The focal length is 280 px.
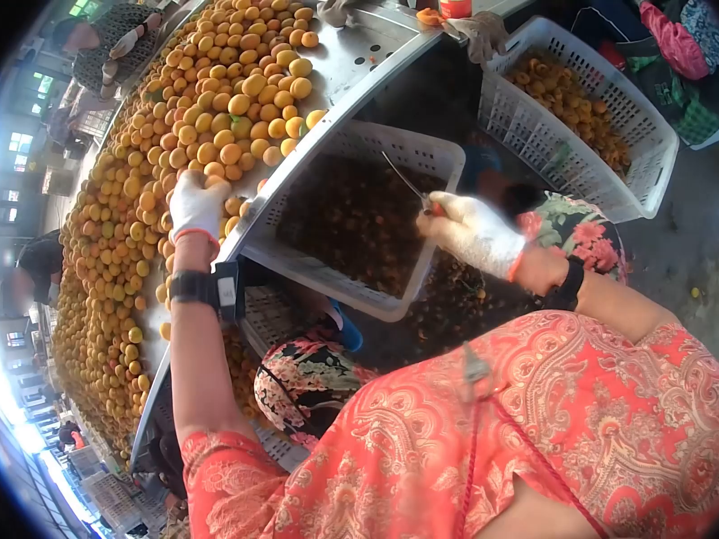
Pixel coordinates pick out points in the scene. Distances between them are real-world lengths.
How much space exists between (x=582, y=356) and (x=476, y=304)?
0.559 metres

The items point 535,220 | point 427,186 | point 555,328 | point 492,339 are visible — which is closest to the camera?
point 555,328

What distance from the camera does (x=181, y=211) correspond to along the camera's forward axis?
292 millimetres

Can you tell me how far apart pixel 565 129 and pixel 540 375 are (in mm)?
516

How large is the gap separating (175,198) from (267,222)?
520mm

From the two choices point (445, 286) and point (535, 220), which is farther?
point (445, 286)

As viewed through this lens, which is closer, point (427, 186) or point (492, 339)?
point (492, 339)

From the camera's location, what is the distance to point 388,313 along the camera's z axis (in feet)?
1.600

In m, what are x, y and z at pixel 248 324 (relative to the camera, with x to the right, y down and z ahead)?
(-0.287, 0.141, 0.662)

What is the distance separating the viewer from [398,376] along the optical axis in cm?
26.2

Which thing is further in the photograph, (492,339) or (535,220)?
(535,220)

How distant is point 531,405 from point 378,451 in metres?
0.120

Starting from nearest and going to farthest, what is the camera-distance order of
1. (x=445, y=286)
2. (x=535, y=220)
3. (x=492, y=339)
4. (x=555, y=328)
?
(x=555, y=328), (x=492, y=339), (x=535, y=220), (x=445, y=286)

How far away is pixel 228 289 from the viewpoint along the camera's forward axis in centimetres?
29.2

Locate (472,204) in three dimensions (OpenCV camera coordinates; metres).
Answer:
(0.120, -0.069, 0.270)

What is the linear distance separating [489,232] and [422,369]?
0.508ft

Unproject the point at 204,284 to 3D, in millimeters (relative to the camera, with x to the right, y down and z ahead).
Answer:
(-181, 17, 286)

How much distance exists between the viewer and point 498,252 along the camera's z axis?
0.250 metres

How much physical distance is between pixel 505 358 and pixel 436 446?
9.3 cm

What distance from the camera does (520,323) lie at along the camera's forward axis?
231 mm

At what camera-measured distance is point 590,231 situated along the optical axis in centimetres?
24.7

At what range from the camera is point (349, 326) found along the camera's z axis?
0.801 metres

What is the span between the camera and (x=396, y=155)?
25.16 inches
